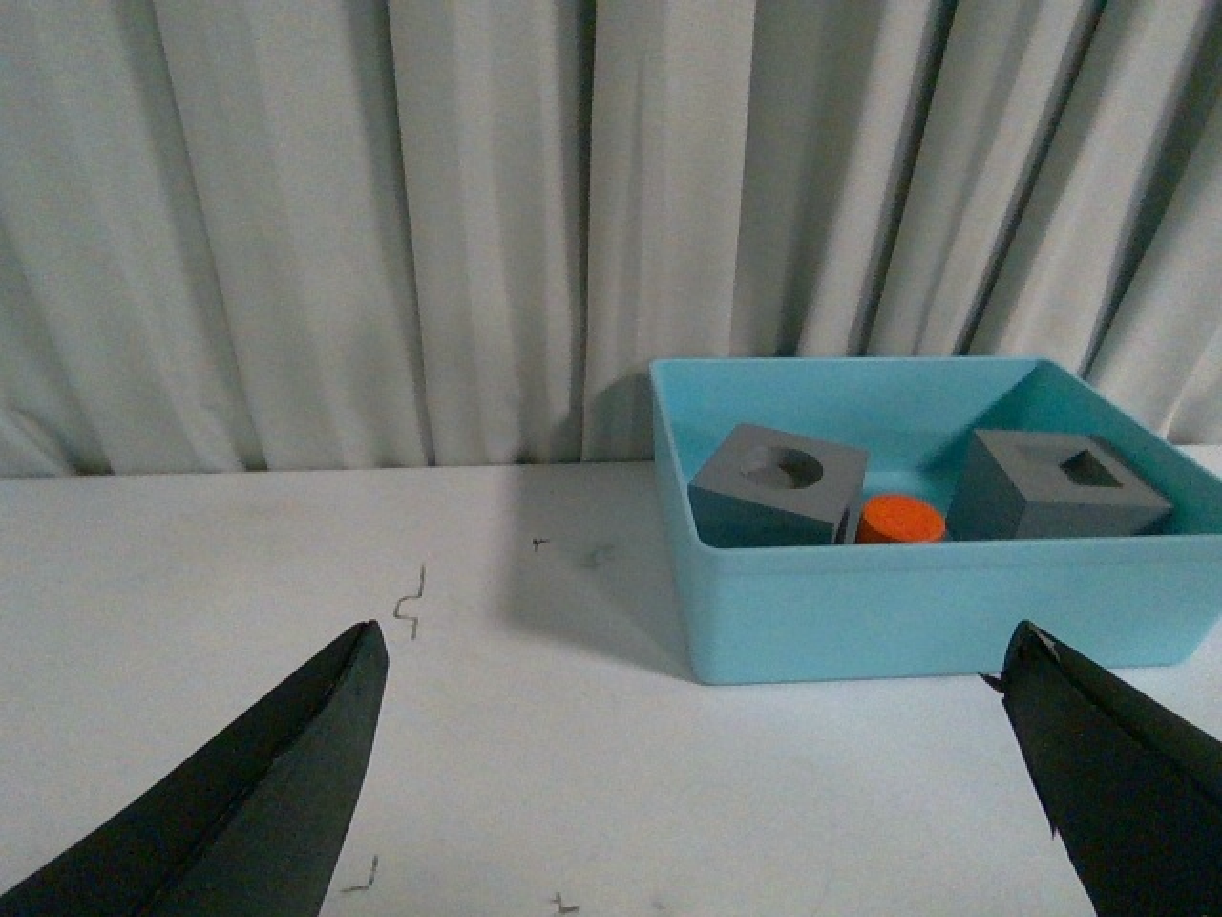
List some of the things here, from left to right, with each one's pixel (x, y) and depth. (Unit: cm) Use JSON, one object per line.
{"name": "gray block with hole", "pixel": [762, 486], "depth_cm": 45.6}
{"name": "blue open box", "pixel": [785, 614], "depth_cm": 39.7}
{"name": "orange cylinder", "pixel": [892, 518], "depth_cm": 46.7}
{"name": "gray block with hole", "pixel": [1012, 484], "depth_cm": 46.5}

